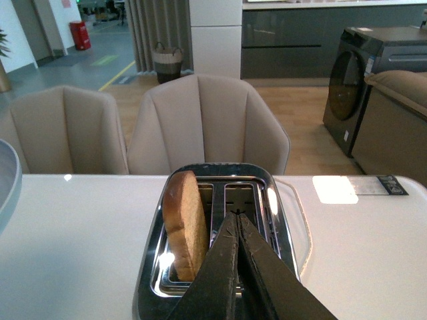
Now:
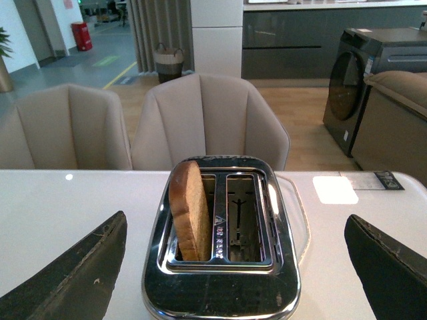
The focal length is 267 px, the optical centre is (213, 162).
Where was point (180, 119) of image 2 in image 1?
[178, 121]
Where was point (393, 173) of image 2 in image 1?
[397, 177]
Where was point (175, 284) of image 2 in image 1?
[169, 309]
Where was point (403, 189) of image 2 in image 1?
[407, 194]
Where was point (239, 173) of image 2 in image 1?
[238, 182]
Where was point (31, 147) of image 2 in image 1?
[25, 150]
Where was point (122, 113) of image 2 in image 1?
[118, 115]
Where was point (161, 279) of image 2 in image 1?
[153, 302]
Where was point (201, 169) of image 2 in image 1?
[197, 178]
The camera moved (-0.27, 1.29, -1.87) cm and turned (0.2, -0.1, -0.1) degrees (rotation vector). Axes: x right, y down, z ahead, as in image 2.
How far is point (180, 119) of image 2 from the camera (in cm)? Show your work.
Match in image 1: (178, 121)
Lens distortion: small
With the camera's turn undone = (178, 121) rotated by (-0.2, 0.1, 0.1) degrees = (179, 122)
Disparity in y = 122 - 119 = 3 px, too small to triangulate
Estimated depth ≈ 85.7 cm
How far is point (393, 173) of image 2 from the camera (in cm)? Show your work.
Match in image 1: (397, 177)
Lens distortion: small
With the camera's turn undone = (397, 177) rotated by (-0.2, 0.1, 0.1) degrees = (398, 178)
Disparity in x = 398 - 393 = 5 px, too small to triangulate
Estimated depth ≈ 67.8 cm
